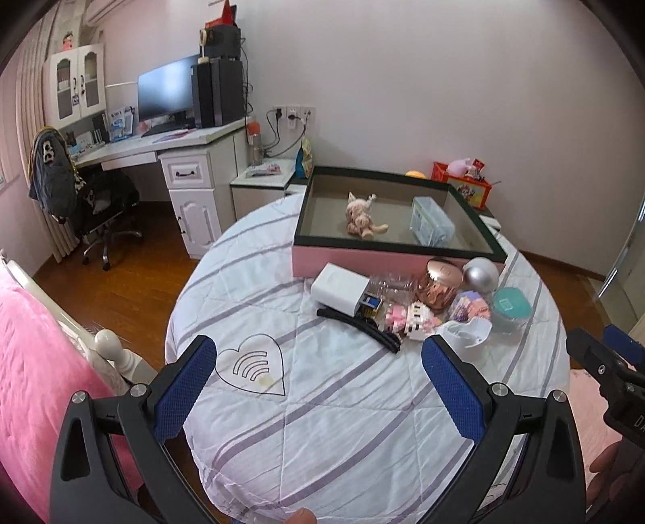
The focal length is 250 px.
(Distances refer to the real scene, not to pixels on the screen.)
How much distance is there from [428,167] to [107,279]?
7.020 ft

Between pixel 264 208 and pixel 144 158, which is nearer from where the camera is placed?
pixel 264 208

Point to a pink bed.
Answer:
[36, 362]

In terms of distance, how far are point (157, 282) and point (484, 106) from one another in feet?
7.072

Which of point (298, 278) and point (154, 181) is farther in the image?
point (154, 181)

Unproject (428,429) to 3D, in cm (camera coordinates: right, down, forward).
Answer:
(9.4, 13.8, 15.9)

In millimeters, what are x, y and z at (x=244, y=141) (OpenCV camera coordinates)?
(-403, -690, 1223)

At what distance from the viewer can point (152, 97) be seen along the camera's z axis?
1.042 metres

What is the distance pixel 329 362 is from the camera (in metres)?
0.212

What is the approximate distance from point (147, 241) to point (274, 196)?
105.3 cm

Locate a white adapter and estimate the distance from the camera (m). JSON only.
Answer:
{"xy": [340, 287], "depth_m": 0.241}

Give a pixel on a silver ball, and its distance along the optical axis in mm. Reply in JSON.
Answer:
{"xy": [481, 274], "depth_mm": 231}

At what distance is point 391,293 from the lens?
0.261m

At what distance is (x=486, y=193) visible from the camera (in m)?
1.113

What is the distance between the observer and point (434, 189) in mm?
434

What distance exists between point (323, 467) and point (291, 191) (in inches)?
45.80

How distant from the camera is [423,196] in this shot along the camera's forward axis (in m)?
0.444

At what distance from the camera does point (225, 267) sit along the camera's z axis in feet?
0.974

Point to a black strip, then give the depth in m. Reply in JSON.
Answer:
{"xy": [363, 326], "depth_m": 0.237}

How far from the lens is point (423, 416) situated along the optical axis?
0.555 ft

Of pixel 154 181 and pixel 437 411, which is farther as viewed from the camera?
pixel 154 181

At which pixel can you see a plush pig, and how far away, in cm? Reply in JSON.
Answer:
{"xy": [363, 216], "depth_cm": 32.8}

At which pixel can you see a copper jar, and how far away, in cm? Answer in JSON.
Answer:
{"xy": [441, 284], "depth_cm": 23.6}
